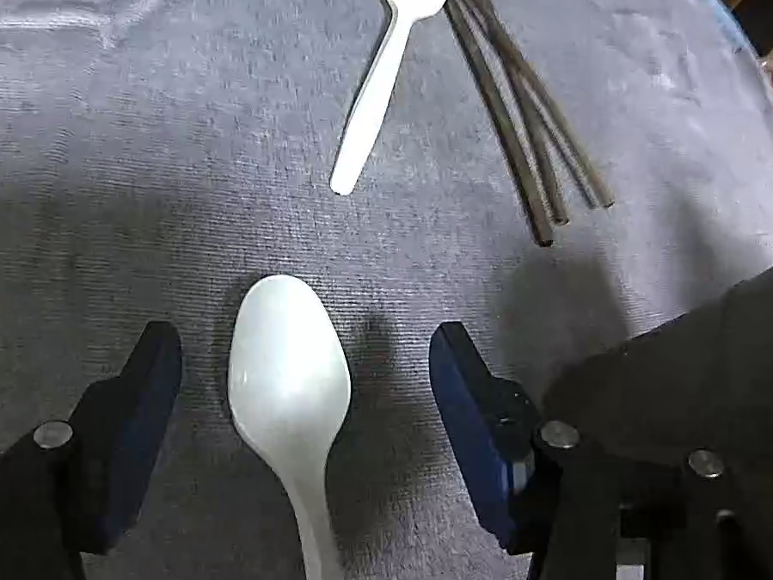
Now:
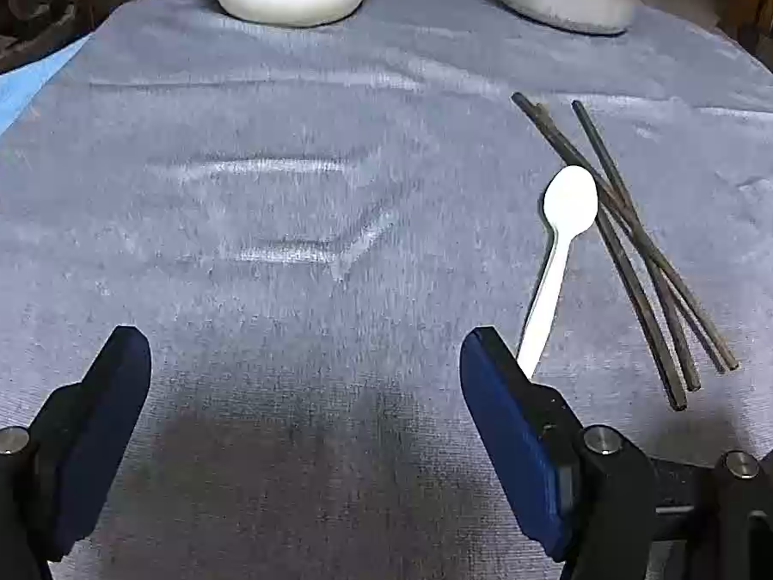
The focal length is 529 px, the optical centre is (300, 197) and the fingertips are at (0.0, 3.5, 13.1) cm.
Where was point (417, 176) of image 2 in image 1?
out of view
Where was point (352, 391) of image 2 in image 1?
[116, 192]
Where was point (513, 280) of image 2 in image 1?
[337, 59]
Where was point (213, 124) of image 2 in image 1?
out of view
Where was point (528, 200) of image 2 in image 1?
out of view
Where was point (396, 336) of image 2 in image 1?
[178, 119]
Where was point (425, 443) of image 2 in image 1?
[212, 265]
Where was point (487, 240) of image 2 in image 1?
[307, 11]
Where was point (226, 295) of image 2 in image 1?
out of view
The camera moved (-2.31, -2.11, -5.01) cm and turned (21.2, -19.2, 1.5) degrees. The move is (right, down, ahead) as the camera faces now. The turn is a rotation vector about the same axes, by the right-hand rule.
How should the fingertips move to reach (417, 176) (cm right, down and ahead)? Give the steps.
In image 1: out of view, so can't triangulate
Depth ≈ 30.1 cm
Right of the camera = (x - centre x) * depth / focal length = (417 - 300) * 30.1 / 529 = 6.7 cm
Down from the camera = (y - centre y) * depth / focal length = (176 - 197) * 30.1 / 529 = -1.2 cm
From the fingertips = (right, down, depth) - fingertips = (6.7, -1.2, 30.1) - (0.0, 3.5, 13.1) = (6.7, -4.7, 17.0) cm
Is that point where the fingertips would close? no
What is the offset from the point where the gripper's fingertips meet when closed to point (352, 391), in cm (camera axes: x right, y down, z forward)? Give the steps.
In image 1: (116, 192)
Lens distortion: too large to triangulate
Depth ≈ 19.8 cm
Right of the camera ≈ 2.1 cm
Down from the camera ≈ 7.7 cm
From the fingertips = (right, down, depth) - fingertips = (2.1, 7.7, 19.8) - (0.0, 3.5, 13.1) = (2.1, 4.2, 6.7) cm
Is that point where the fingertips would close? no
